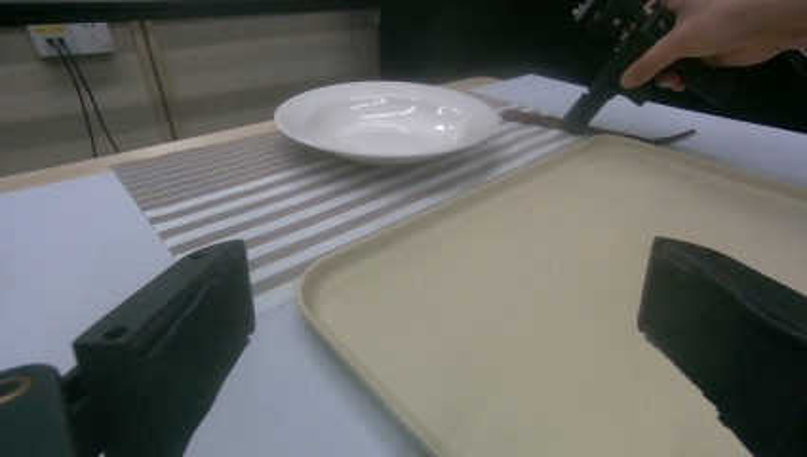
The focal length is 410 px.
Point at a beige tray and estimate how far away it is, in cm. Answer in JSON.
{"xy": [472, 309], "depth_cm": 22.3}
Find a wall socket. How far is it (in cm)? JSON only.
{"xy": [88, 39], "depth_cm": 111.2}
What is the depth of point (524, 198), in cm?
32.5
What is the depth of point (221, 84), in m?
1.405
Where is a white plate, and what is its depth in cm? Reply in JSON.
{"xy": [379, 122], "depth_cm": 44.8}
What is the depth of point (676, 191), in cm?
34.7
